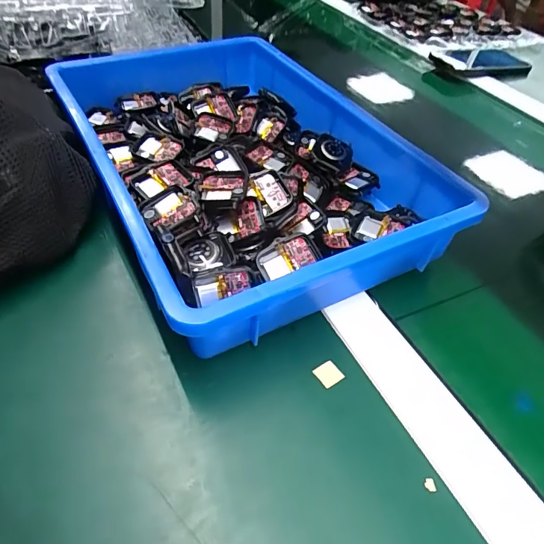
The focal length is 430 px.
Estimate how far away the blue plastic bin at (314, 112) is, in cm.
40.3
